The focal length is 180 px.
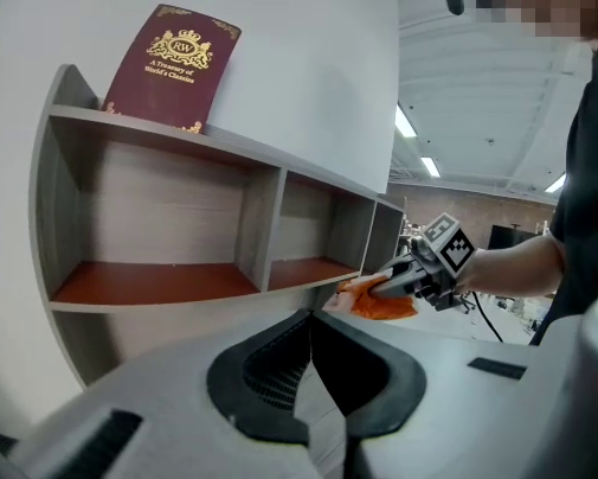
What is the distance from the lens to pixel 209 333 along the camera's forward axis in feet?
1.277

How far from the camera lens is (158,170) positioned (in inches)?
9.81

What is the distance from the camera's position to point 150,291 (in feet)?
0.693

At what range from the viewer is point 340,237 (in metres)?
0.548

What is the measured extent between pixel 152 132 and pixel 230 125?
19.4 centimetres

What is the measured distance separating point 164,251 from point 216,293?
0.461 ft

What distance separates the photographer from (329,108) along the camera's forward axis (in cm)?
43.4

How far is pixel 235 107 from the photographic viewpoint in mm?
292

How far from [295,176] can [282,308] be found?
0.388 m

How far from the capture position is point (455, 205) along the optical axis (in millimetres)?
3651

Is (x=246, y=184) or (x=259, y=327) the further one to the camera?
(x=259, y=327)

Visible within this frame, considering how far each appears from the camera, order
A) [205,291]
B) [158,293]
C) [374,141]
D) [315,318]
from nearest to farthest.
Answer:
[315,318], [158,293], [205,291], [374,141]

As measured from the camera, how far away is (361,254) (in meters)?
0.495

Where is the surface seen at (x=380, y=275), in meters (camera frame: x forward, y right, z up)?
(0.301, 0.144, -0.066)

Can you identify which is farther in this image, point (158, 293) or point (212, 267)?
point (212, 267)

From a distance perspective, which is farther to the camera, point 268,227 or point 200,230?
point 200,230

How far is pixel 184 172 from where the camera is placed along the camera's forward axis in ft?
0.912

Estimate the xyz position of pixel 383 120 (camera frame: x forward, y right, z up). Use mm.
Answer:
(627, 362, 509)

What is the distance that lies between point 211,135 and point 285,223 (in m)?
0.262

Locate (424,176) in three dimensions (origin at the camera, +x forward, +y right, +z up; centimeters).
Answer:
(395.1, 333.0, 163.2)

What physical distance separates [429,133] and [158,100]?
3.630 metres

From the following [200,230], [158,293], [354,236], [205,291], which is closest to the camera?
[158,293]

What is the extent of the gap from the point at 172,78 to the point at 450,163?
189.13 inches
